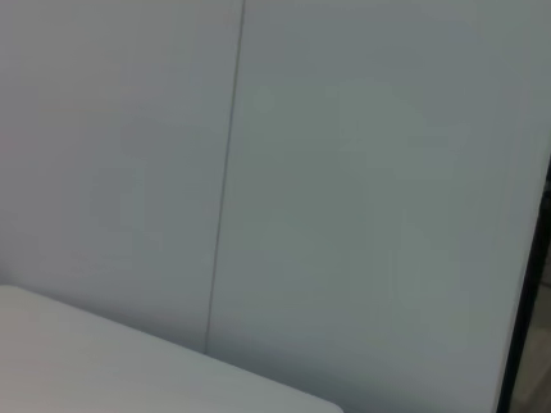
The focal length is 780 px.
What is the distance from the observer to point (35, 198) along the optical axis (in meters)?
1.17

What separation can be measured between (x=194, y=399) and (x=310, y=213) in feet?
0.88

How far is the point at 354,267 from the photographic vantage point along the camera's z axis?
961 mm

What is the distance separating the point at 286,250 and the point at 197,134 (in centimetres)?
19.6

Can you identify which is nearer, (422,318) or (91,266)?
(422,318)

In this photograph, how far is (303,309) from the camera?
100.0cm

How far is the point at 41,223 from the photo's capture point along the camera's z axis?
46.04 inches

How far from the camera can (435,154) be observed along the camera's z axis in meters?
0.90

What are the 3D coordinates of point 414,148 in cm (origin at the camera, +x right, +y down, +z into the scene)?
(16.1, -6.8, 91.0)

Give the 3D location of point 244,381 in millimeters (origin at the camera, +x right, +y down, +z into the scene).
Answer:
(-39, 217, 962)

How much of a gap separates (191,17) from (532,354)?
2.53 m

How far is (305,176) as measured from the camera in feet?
3.21

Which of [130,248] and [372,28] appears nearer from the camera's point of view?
[372,28]

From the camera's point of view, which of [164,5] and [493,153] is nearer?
[493,153]

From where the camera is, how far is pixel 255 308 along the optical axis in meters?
1.03

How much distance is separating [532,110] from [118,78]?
55.0 centimetres

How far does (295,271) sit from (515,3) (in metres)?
0.41

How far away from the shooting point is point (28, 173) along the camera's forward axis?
1165mm

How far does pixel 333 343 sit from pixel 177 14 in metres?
0.47

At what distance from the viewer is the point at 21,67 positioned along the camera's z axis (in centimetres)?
114.5

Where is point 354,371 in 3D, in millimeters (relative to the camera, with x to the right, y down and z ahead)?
(99, 208, 976)
